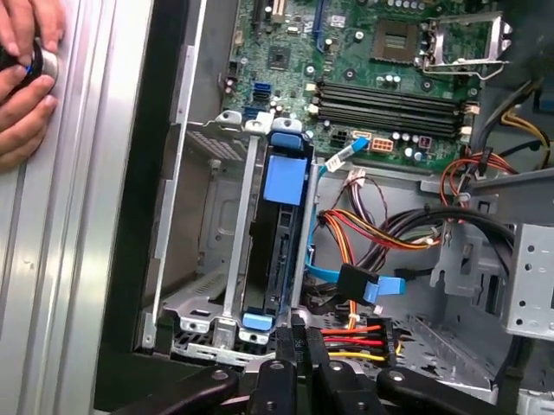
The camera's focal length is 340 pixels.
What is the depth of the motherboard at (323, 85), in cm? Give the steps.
Physical span ≈ 24.5 cm
Edges: (224, 85), (479, 85)
Span in pixels = 479 - 224 = 255 px
Depth = focal length × physical span / span in pixels = 340 × 24.5 / 255 = 32.7 cm
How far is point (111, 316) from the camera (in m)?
0.18
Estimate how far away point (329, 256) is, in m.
0.35
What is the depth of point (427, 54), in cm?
32.5
